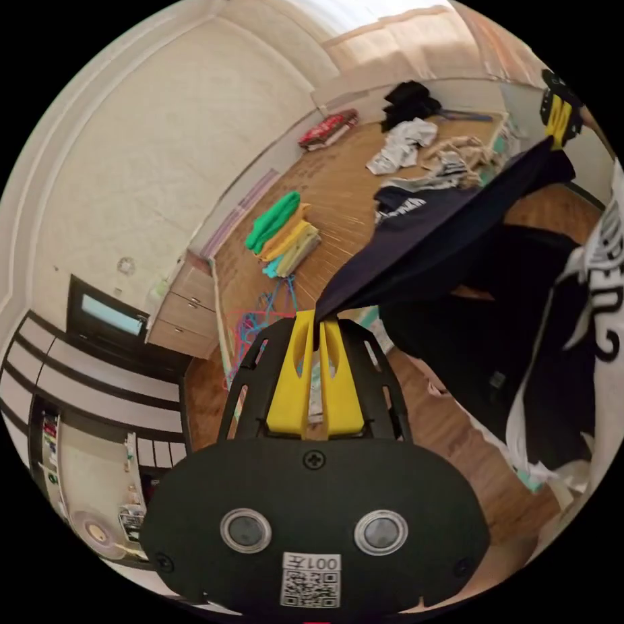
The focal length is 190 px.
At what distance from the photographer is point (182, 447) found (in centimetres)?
186.7

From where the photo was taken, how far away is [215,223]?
6.018 feet

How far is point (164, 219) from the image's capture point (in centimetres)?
152.7

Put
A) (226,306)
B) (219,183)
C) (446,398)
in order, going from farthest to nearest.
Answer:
(219,183) → (226,306) → (446,398)

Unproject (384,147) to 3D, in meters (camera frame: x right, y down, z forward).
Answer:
(0.429, -1.003, 0.837)

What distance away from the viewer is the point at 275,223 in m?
0.647

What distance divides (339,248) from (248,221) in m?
1.408

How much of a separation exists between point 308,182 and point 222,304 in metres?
1.079

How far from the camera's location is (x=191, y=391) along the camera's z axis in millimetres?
2455

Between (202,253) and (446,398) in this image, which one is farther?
(202,253)

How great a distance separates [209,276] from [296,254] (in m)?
1.398

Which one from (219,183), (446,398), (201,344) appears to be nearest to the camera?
(446,398)

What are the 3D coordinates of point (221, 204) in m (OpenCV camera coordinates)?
(-1.002, -1.170, 1.749)

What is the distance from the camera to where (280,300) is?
31.26 inches

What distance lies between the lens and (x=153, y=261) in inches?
66.73

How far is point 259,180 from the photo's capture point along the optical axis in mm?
1765

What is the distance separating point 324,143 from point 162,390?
389.7 cm

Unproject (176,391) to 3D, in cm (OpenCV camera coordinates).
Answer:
(-226.6, 131.0, 253.1)

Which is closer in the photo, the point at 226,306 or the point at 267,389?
the point at 267,389

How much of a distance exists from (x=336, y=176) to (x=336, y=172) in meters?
0.061

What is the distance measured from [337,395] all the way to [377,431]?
0.071 ft

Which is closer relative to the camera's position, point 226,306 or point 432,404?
point 432,404

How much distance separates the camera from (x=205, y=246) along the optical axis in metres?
1.912
